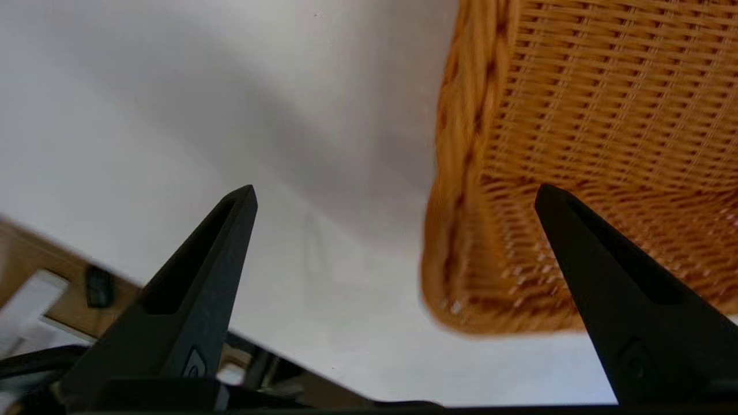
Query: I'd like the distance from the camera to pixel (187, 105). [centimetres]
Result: 16.1cm
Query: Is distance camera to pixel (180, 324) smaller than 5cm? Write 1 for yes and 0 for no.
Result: 0
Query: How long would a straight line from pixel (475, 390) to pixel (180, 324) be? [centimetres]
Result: 29.2cm
